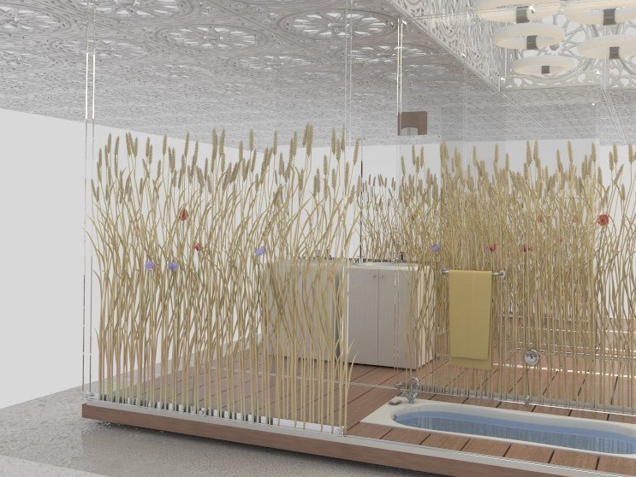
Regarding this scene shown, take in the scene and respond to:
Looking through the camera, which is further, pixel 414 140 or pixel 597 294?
pixel 414 140

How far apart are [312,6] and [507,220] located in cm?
193

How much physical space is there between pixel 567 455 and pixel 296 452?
1494mm

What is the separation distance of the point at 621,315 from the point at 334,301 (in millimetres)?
1886

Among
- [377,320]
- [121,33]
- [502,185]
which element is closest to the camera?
[121,33]

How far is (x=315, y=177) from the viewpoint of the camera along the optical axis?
4.21 meters

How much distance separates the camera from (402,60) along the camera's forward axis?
5291 mm

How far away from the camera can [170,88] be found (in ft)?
15.0

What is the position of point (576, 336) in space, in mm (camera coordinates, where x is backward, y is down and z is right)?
(-4879, 620, 1639)

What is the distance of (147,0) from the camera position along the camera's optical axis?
15.2ft

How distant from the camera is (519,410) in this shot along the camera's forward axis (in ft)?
15.8

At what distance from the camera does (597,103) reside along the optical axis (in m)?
4.79

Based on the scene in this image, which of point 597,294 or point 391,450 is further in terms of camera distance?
point 597,294

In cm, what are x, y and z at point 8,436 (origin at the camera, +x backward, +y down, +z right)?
(-465, 122, -190)

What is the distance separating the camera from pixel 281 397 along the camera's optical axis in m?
4.33

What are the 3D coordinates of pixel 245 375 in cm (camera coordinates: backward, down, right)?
(-442, 80, -42)

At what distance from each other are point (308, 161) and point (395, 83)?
2661 mm

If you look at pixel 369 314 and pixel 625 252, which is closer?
pixel 625 252

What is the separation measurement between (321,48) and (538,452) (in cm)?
245

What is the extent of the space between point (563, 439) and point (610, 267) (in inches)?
44.5

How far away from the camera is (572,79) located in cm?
485

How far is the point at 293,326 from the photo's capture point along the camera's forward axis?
4.29 meters

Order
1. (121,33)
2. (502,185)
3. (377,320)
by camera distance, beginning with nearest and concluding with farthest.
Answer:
(121,33) → (502,185) → (377,320)
